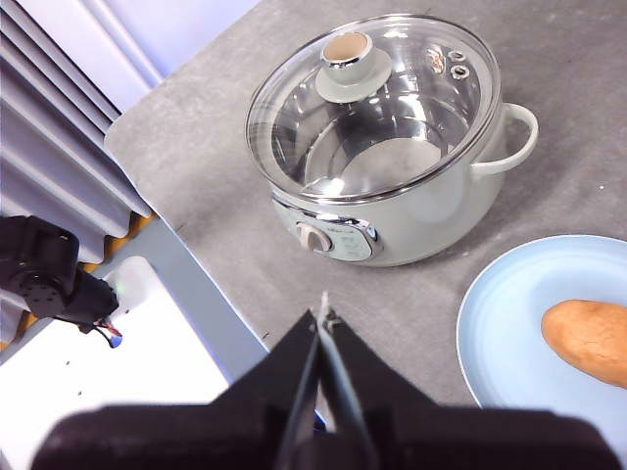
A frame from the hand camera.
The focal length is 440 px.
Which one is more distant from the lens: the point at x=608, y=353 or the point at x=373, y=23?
The point at x=373, y=23
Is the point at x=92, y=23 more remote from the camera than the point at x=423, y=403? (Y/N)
Y
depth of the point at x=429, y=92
~47.7 centimetres
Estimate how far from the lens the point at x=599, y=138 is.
~46.7 centimetres
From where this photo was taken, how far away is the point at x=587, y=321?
~33.1 centimetres
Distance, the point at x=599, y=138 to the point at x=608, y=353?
~25.4 centimetres
